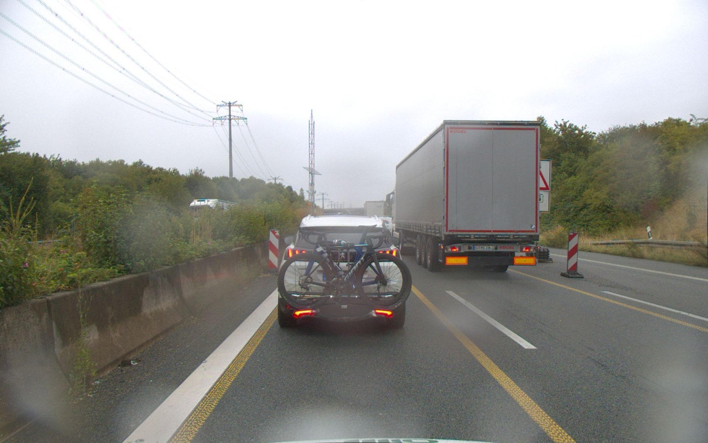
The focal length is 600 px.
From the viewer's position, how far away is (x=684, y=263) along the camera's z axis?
2198 cm

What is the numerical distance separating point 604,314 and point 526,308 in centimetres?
132

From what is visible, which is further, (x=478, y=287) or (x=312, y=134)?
(x=312, y=134)

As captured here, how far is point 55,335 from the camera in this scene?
5.10 metres

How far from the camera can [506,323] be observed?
907 cm

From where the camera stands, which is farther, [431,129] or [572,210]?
[572,210]

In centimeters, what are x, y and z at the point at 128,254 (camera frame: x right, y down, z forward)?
(-302, 46, 778)

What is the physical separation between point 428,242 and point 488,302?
800cm

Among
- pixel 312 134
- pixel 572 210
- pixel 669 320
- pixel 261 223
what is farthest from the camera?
pixel 312 134

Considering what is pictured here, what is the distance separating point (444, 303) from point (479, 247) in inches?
184

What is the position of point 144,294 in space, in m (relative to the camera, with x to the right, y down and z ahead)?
(-2.67, 0.90, 7.39)

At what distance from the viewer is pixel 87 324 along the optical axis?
5.62 meters

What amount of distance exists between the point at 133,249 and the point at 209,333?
1.46m

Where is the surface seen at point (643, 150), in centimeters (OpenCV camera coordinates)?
(1879, -428, 3946)

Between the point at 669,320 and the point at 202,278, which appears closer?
the point at 669,320

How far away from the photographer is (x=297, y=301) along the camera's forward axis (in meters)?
7.31

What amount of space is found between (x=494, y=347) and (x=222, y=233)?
1002cm

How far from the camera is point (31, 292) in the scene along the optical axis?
4848 millimetres

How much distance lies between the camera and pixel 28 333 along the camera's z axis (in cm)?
471

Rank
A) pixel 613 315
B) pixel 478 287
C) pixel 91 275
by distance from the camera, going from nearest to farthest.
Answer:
pixel 91 275
pixel 613 315
pixel 478 287

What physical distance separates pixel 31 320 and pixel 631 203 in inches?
1479

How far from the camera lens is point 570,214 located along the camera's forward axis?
4372cm

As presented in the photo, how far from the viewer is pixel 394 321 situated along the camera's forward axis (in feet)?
27.4
